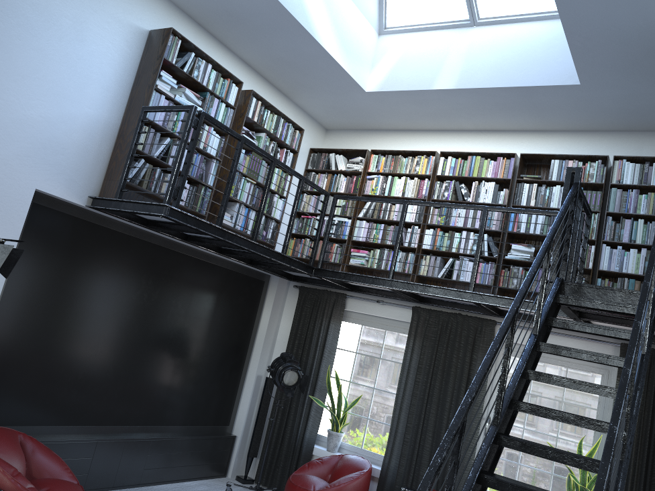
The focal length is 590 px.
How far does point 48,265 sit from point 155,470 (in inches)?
98.0

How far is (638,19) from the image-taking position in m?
4.26

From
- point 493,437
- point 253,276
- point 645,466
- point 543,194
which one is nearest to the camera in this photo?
point 493,437

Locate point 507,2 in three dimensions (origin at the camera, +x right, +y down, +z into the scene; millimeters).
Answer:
(1758, -2381, 5743)

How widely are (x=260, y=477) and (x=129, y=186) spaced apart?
11.1ft

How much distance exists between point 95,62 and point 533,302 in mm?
4248

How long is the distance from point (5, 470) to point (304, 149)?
4.96 m

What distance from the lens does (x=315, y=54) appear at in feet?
19.5

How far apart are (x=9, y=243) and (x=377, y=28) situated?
170 inches

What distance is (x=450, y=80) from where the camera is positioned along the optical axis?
6019mm

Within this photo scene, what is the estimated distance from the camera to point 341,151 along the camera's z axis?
24.6 feet

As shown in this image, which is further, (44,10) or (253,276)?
(253,276)

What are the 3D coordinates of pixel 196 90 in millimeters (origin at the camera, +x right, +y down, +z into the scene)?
(-1280, -1517, 5757)

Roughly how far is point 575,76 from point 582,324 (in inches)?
110

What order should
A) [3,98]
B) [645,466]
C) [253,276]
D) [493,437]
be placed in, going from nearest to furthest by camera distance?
[493,437]
[3,98]
[645,466]
[253,276]

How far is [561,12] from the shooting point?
14.4ft

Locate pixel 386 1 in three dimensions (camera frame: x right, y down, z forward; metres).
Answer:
(0.64, -2.62, 6.30)

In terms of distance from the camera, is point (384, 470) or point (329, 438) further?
point (329, 438)

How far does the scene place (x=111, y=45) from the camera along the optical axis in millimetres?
5047

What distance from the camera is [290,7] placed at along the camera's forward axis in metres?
5.25

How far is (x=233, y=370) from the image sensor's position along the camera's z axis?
279 inches

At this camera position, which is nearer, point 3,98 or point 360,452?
point 3,98

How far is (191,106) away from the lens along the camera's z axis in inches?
185
